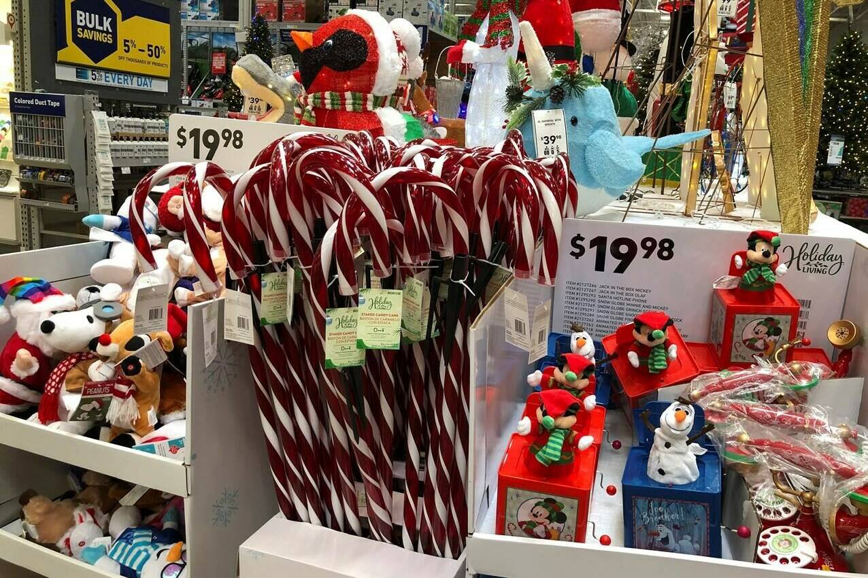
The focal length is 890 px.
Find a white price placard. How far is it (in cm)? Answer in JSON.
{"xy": [685, 276], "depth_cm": 170.2}
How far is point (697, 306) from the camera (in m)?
1.716
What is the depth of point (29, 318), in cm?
174.0
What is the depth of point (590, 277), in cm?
176.2
